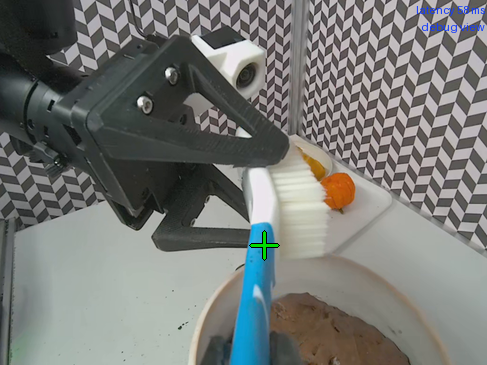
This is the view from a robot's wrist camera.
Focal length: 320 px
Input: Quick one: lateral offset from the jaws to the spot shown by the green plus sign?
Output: Right by 0.008 m
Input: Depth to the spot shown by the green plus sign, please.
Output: About 0.118 m
